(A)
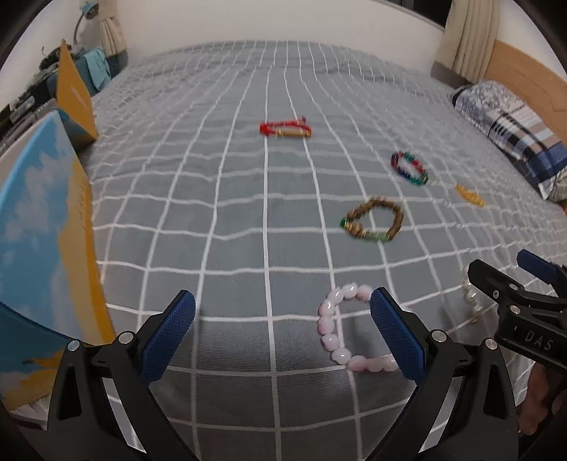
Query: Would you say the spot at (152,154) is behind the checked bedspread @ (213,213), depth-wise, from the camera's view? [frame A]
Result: Yes.
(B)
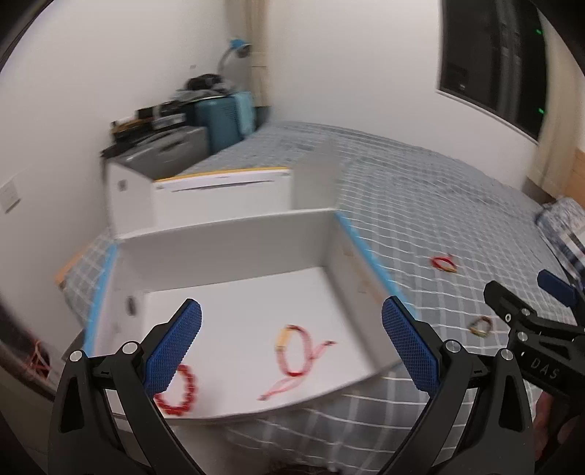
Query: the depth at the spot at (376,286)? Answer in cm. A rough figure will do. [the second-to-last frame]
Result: 16 centimeters.
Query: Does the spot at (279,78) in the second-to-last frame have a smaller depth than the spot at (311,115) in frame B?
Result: Yes.
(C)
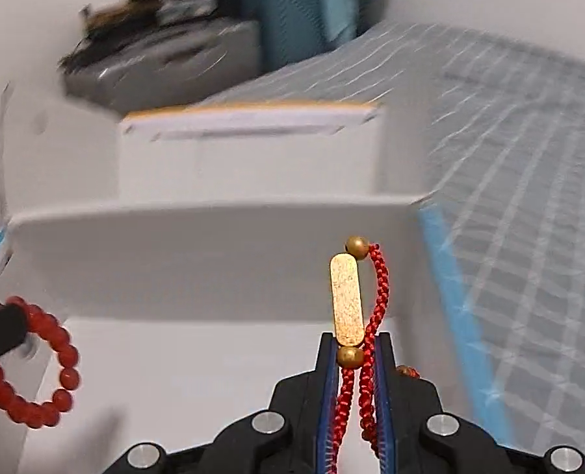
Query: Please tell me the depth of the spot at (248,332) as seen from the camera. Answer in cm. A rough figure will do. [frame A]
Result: 13 centimeters.
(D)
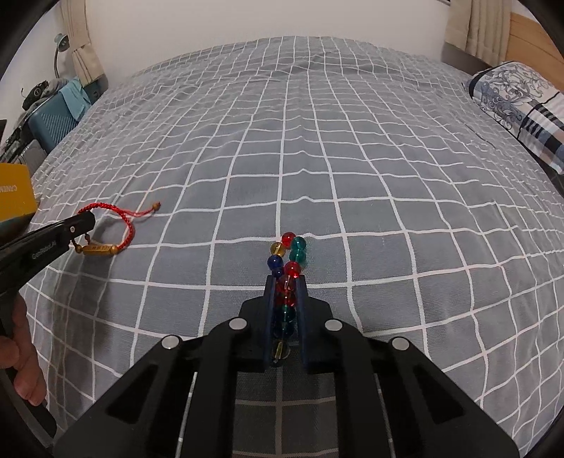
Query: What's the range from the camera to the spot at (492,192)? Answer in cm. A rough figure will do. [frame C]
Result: 48 centimeters.
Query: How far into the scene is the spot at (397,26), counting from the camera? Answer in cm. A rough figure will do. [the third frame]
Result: 108 centimeters.
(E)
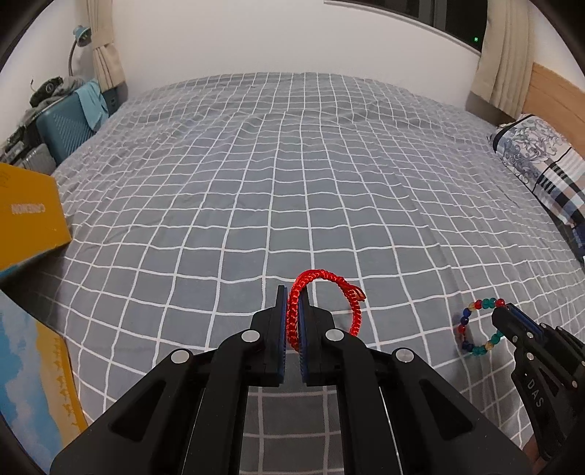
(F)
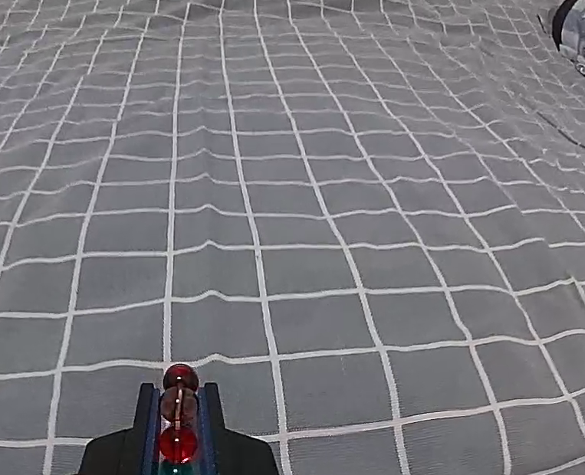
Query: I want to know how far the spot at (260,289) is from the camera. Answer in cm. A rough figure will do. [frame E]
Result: 21 centimeters.
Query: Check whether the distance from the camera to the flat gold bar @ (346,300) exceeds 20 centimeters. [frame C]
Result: No.
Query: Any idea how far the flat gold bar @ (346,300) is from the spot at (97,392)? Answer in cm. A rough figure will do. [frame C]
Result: 28 centimeters.
